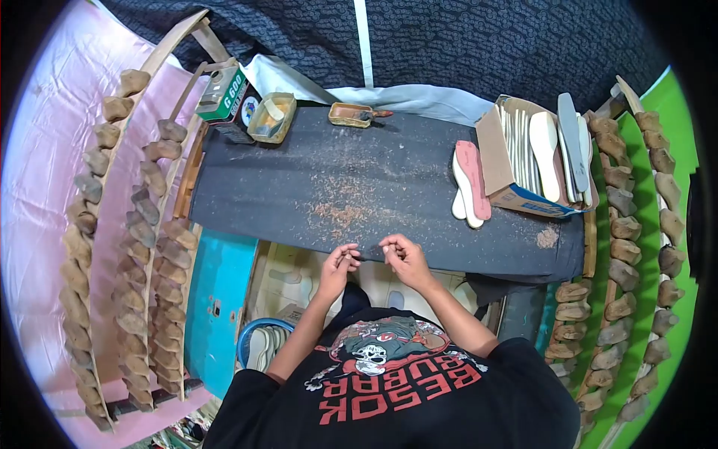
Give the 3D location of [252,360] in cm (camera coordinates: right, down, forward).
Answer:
(-46.5, 62.8, 86.9)

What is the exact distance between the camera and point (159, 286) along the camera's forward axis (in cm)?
63.6

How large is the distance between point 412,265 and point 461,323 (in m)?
0.165

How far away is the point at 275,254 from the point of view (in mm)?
1584

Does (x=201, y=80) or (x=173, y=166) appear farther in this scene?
(x=201, y=80)

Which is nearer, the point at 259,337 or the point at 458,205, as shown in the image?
the point at 458,205

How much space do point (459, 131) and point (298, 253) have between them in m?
1.215

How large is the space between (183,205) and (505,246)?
112.1 centimetres

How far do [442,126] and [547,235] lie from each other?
19.73 inches

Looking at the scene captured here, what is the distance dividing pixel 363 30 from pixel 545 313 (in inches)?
52.05

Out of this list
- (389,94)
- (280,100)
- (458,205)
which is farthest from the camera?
(389,94)

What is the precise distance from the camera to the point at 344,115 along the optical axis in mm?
676

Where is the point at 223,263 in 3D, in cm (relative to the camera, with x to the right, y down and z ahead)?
(-59.4, 17.3, 93.6)

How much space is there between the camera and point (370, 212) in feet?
2.093

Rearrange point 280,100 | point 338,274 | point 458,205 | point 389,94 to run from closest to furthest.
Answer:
1. point 338,274
2. point 458,205
3. point 280,100
4. point 389,94

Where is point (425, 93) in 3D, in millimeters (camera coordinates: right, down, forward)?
(290, -523, 775)

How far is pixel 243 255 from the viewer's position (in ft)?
3.070

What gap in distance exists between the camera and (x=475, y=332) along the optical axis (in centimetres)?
38.9

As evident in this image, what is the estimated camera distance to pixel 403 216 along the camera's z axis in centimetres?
62.8

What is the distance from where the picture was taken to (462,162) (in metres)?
0.600

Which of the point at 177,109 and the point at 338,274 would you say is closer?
the point at 338,274

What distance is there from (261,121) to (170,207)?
776 millimetres

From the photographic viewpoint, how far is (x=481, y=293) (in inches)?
43.06
